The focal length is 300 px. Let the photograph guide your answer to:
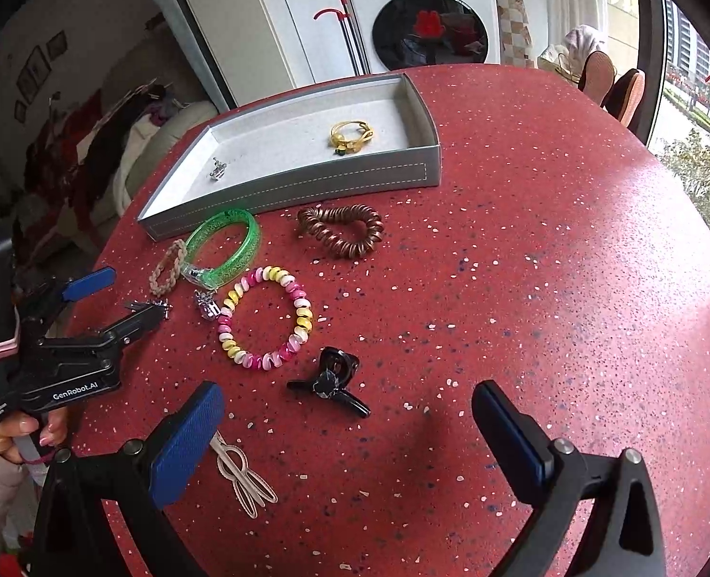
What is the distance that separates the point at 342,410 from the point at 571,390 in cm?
12.0

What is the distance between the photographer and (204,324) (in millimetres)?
187

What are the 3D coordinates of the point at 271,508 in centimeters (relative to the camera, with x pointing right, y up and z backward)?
(-4.1, -11.0, -11.3)

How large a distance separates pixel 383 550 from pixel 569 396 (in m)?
0.12

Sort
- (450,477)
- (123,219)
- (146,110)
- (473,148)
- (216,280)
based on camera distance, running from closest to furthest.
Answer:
1. (450,477)
2. (216,280)
3. (473,148)
4. (123,219)
5. (146,110)

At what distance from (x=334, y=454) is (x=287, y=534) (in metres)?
0.05

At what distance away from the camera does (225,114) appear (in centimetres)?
46.8

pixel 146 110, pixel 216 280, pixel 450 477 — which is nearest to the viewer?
pixel 450 477

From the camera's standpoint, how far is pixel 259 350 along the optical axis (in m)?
0.17

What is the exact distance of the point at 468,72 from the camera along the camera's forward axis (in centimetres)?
36.1

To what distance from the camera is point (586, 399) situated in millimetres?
108

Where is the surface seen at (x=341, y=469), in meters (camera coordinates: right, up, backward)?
(-0.006, -0.085, -0.120)

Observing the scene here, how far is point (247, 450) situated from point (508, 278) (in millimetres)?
176

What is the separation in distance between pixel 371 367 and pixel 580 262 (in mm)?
150

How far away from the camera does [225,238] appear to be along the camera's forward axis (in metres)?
0.23

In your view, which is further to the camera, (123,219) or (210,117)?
(210,117)

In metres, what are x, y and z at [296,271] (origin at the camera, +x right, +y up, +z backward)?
(-0.039, 0.012, -0.193)

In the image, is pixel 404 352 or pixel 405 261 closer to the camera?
pixel 404 352

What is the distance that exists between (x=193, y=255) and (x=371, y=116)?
243 mm

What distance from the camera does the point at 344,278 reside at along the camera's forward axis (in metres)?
0.18

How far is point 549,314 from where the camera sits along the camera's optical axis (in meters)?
0.14

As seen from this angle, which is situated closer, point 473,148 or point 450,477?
point 450,477

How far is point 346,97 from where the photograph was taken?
1.069 ft
